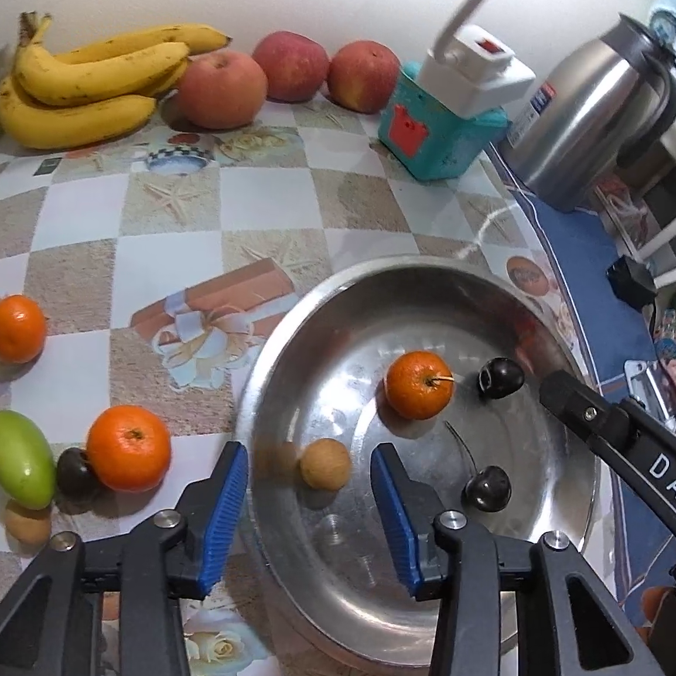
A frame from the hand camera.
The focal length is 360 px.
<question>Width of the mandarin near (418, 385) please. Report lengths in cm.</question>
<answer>Probably around 3.7cm.</answer>
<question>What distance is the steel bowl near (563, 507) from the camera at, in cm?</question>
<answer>The steel bowl near (563, 507) sits about 18.2cm away.</answer>
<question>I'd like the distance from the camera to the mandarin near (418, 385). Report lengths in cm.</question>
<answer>Roughly 17.4cm.</answer>
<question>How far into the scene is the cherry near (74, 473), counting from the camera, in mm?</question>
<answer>Close to 135mm.</answer>
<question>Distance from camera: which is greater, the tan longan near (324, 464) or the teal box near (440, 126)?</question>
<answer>The teal box is the farther one.</answer>
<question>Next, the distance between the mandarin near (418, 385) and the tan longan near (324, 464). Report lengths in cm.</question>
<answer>Estimated: 6.1cm.</answer>
